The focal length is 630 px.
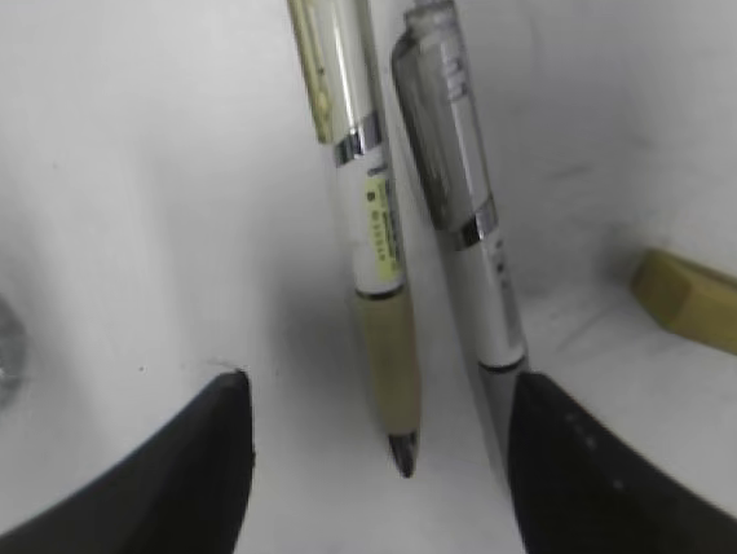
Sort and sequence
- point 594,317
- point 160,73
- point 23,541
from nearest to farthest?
point 23,541 < point 160,73 < point 594,317

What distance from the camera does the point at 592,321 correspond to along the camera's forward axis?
15.6 cm

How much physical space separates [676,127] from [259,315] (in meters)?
0.104

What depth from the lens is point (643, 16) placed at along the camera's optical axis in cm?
12.8

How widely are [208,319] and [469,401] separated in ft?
0.229

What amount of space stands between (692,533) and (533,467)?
0.036 meters

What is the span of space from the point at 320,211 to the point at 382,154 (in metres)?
0.021

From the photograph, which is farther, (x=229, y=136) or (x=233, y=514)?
(x=229, y=136)

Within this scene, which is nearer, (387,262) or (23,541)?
(23,541)

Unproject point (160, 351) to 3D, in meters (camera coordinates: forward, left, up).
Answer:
(0.162, 0.053, -0.019)

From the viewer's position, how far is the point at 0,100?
0.137 meters

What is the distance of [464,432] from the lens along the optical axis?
17.1cm

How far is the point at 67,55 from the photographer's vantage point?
0.438ft

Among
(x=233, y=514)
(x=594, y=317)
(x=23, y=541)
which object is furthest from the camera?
(x=594, y=317)

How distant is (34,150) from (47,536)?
10.0 cm

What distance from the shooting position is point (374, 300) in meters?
0.145

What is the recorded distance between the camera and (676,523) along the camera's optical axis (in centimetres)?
7.3

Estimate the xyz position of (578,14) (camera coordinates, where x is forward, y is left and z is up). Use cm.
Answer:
(12.8, -4.3, 5.3)

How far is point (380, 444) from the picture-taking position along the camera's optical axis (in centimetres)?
17.3

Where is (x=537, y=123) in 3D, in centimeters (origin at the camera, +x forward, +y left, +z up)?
(13.7, -3.7, 3.3)

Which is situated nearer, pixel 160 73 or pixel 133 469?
pixel 133 469

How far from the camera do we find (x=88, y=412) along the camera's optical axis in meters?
0.170
